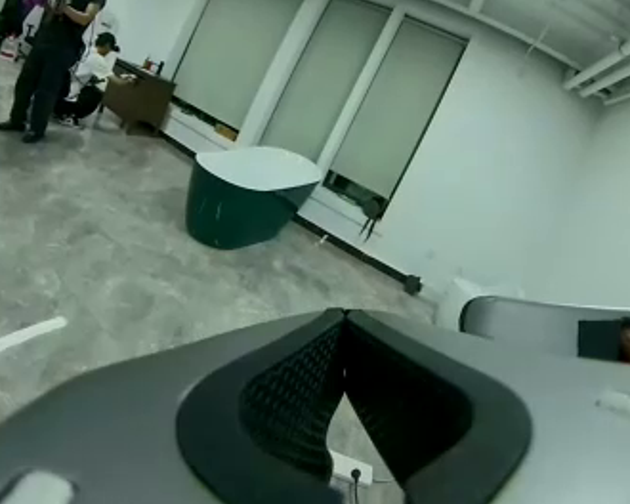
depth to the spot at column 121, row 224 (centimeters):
163
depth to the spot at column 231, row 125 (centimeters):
322
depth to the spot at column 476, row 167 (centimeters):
240
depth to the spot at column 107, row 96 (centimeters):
291
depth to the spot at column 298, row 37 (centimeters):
255
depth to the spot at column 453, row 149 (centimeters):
243
